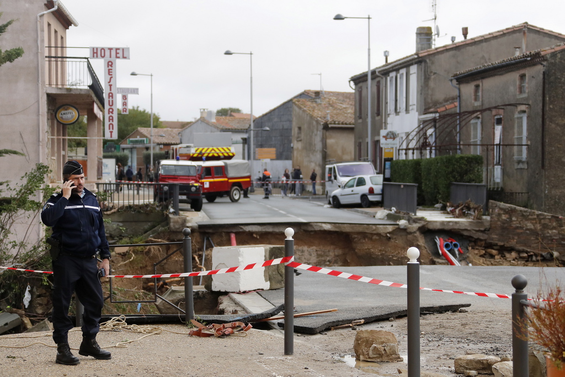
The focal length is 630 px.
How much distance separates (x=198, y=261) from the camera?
61.9 ft

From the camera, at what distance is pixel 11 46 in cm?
1927

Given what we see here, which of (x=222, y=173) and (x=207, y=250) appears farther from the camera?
(x=222, y=173)

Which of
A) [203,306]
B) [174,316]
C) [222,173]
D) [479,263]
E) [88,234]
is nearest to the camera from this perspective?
[88,234]

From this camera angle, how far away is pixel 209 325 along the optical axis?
707 cm

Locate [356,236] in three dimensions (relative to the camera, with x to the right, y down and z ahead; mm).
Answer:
(2334, 1510, 19750)

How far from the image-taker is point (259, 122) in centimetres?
6081

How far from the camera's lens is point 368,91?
112ft

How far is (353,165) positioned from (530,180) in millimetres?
10942

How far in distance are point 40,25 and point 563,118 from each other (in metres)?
17.5

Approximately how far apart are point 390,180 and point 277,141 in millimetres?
30504

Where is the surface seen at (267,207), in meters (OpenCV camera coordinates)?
(-0.68, 0.84, 28.23)

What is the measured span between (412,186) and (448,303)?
12.6 metres

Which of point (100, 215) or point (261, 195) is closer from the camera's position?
point (100, 215)

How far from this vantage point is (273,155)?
51094 mm

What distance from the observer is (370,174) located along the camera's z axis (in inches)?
1228

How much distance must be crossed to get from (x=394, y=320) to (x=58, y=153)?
2043 cm

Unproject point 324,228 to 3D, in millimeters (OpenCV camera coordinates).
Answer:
(1326, 1248, 19719)

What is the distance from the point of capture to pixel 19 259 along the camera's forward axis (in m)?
11.7

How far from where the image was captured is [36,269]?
11391 mm

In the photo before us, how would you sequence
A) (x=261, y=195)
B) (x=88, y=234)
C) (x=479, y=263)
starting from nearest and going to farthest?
(x=88, y=234)
(x=479, y=263)
(x=261, y=195)

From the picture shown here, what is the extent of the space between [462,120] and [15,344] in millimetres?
23426

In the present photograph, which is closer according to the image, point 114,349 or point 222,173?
point 114,349
